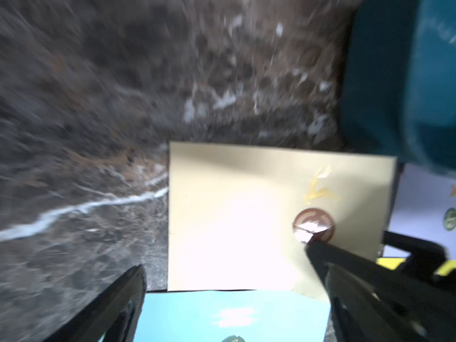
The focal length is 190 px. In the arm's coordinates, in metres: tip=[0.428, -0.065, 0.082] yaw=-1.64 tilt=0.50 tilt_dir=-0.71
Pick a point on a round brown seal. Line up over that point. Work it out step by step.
Round brown seal: pixel (313, 223)
Where the gripper would land: (207, 227)
Error right in the picture ≈ 0.075 m
Error up in the picture ≈ 0.005 m
Picture right, in the arm's axes = (cos(yaw), sin(yaw)) = (cos(-1.64), sin(-1.64)) = (-0.069, -0.998)
Picture up, in the arm's axes = (-sin(yaw), cos(yaw)) = (0.998, -0.069)
Move = error right * picture right + error up * picture up = 0.075 * (-0.069, -0.998) + 0.005 * (0.998, -0.069) = (0.000, -0.075) m
Goal = tip + move = (0.428, -0.065) + (0.000, -0.075) = (0.428, -0.140) m
Length of the move = sqrt(0.000^2 + (-0.075)^2) = 0.075 m
Lined up before the move (within 0.02 m)? 0.075 >= 0.02, so no
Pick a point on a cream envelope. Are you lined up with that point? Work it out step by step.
Cream envelope: pixel (240, 190)
Where the gripper would land: (207, 227)
Error right in the picture ≈ 0.026 m
Error up in the picture ≈ 0.028 m
Picture right, in the arm's axes = (cos(yaw), sin(yaw)) = (cos(-1.64), sin(-1.64)) = (-0.069, -0.998)
Picture up, in the arm's axes = (-sin(yaw), cos(yaw)) = (0.998, -0.069)
Move = error right * picture right + error up * picture up = 0.026 * (-0.069, -0.998) + 0.028 * (0.998, -0.069) = (0.026, -0.028) m
Goal = tip + move = (0.428, -0.065) + (0.026, -0.028) = (0.454, -0.093) m
Length of the move = sqrt(0.026^2 + (-0.028)^2) = 0.038 m
Lined up (within 0.02 m)? 0.038 >= 0.02, so no
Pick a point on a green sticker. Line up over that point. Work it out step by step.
Green sticker: pixel (451, 216)
Where the gripper would land: (207, 227)
Error right in the picture ≈ 0.330 m
Error up in the picture ≈ -0.026 m (measured in the arm's xy plane; from this camera angle, the point appears above the landing spot)
Picture right, in the arm's axes = (cos(yaw), sin(yaw)) = (cos(-1.64), sin(-1.64)) = (-0.069, -0.998)
Picture up, in the arm's axes = (-sin(yaw), cos(yaw)) = (0.998, -0.069)
Move = error right * picture right + error up * picture up = 0.330 * (-0.069, -0.998) + (-0.026) * (0.998, -0.069) = (-0.049, -0.328) m
Goal = tip + move = (0.428, -0.065) + (-0.049, -0.328) = (0.379, -0.393) m
Length of the move = sqrt((-0.049)^2 + (-0.328)^2) = 0.332 m
Lined up before the move (within 0.02 m)? 0.332 >= 0.02, so no
